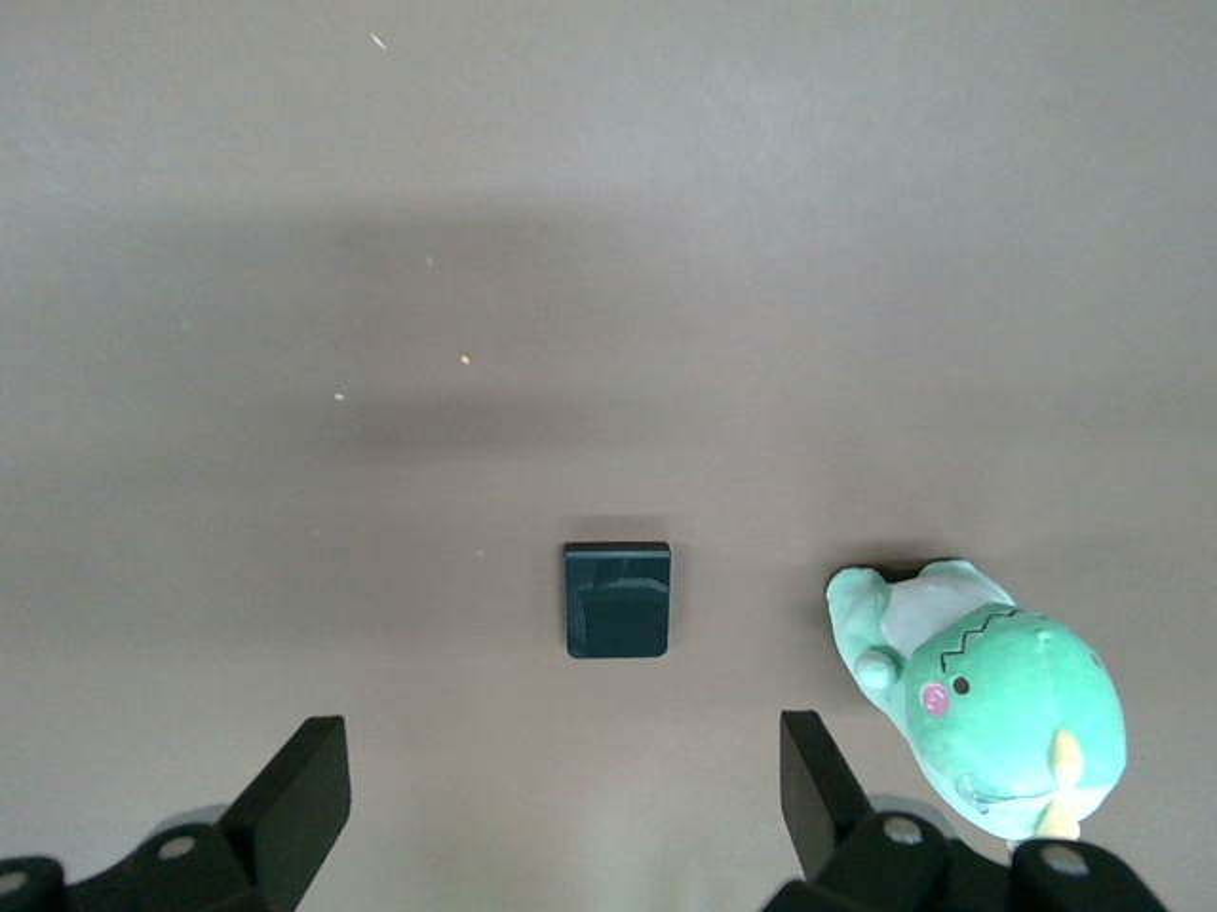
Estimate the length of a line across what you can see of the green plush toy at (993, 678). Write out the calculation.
Actual span ≈ 10.0 cm
Edge pixels: (908, 742), (1062, 627)
Apparent span = √((1062 - 908)² + (742 - 627)²) = 192 px
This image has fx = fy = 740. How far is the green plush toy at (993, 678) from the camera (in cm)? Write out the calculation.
Distance = focal length × actual span / apparent span = 740 × 10.0 / 192 = 38.5 cm
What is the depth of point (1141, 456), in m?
0.483
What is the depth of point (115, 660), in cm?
52.1
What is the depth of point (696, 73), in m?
0.396
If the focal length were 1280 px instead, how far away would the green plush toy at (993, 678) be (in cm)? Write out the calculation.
Distance = focal length × actual span / apparent span = 1280 × 10.0 / 192 = 66.7 cm
